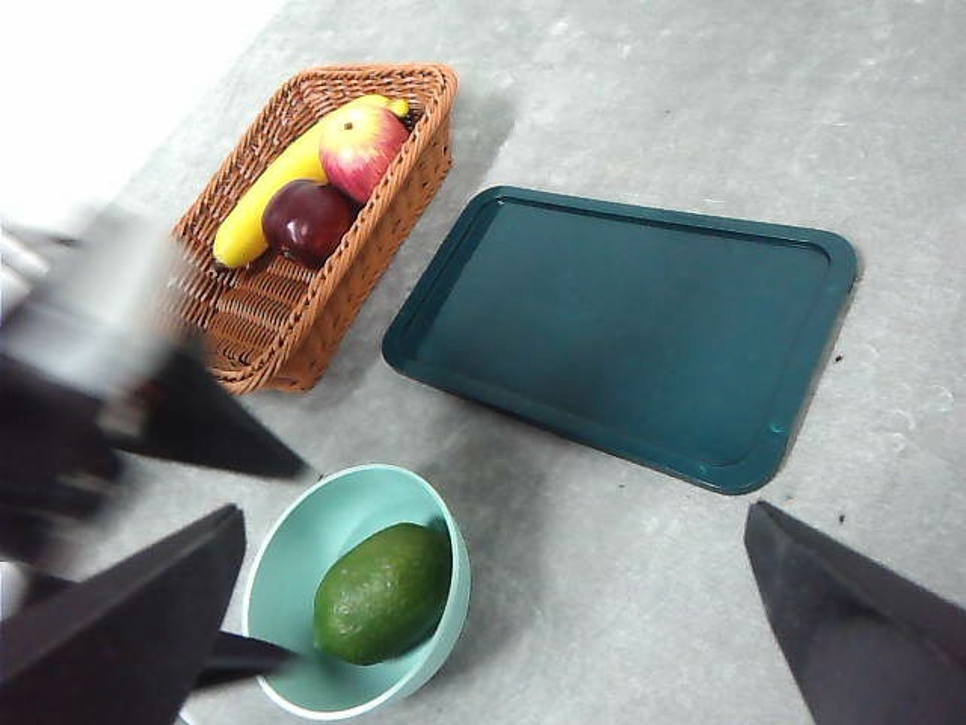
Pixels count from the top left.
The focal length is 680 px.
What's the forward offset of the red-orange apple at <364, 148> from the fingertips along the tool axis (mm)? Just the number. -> 412
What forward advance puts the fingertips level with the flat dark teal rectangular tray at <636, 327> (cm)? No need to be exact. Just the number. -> 28
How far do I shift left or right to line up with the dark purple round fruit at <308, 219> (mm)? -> left 135
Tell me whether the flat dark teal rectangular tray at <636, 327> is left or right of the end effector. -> right
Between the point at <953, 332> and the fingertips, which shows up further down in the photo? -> the fingertips
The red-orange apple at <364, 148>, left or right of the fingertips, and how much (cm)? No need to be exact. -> left 9
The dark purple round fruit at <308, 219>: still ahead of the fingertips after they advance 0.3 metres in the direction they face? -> yes
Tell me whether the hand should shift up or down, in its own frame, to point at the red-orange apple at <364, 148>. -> up
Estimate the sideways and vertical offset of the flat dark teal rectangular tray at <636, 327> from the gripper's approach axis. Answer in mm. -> right 84; down 55
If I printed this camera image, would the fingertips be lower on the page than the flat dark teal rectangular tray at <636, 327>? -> yes
